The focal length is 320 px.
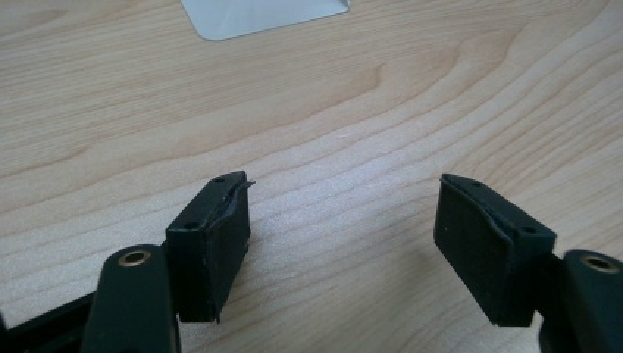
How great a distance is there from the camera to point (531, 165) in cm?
13.4

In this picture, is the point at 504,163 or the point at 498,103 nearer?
the point at 504,163

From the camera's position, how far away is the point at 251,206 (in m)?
0.113

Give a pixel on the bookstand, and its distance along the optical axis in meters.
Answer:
(260, 15), 0.173 meters

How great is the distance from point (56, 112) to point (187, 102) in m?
0.050

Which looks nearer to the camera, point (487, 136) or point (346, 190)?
point (346, 190)

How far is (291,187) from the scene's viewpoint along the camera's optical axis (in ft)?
0.389

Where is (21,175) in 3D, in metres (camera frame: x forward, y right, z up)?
(0.111, -0.102, 0.000)

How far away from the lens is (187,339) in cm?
8.9

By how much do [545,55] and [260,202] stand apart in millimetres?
182

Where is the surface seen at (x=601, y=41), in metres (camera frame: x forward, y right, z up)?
(0.191, 0.174, 0.081)

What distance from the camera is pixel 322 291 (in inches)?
3.92

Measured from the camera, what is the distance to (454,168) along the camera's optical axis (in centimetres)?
13.0

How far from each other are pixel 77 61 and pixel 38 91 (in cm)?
2.2

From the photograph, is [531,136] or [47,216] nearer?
[47,216]

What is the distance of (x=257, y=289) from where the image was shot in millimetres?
98

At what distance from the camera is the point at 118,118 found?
0.421 feet

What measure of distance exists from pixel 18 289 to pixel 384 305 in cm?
10.9
